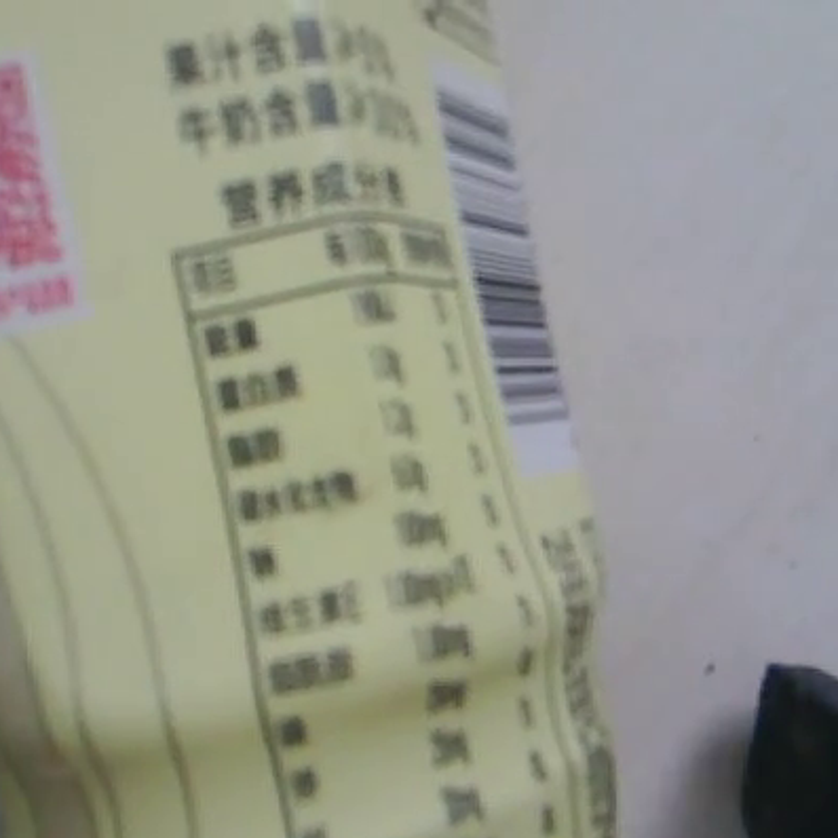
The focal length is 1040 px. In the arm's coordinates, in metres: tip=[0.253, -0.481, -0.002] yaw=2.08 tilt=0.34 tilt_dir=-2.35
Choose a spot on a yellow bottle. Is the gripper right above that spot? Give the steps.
Yellow bottle: at (241, 530)
Where the gripper would land: (358, 736)
Gap right in the picture ≈ -0.005 m
Gap up in the picture ≈ 0.029 m
Picture right, in the arm's axes = (cos(yaw), sin(yaw)) = (cos(2.08), sin(2.08)) = (-0.487, 0.873)
Picture up, in the arm's axes = (-sin(yaw), cos(yaw)) = (-0.873, -0.487)
Move = gap right × picture right + gap up × picture up = -0.005 × (-0.487, 0.873) + 0.029 × (-0.873, -0.487) = (-0.023, -0.018) m
Target = tip + move = (0.253, -0.481) + (-0.023, -0.018) = (0.230, -0.499) m
Distance to move = √((-0.023)² + (-0.018)²) = 0.029 m
Lined up (within 0.02 m)? 0.029 ≥ 0.02, so no
